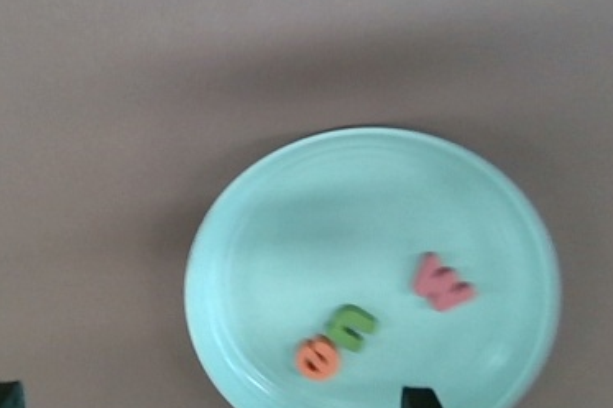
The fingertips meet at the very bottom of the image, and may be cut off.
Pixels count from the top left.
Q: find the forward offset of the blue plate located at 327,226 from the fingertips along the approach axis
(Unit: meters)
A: approximately 0.197 m
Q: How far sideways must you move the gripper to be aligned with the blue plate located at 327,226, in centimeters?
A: right: 5.1 cm
